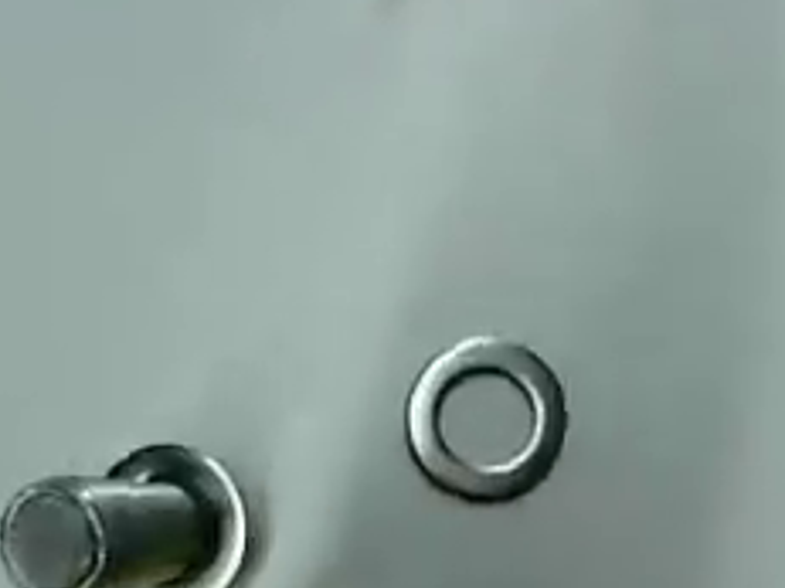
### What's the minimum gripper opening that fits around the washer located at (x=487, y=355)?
about 0.036 meters

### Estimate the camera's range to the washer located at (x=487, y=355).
about 0.169 meters

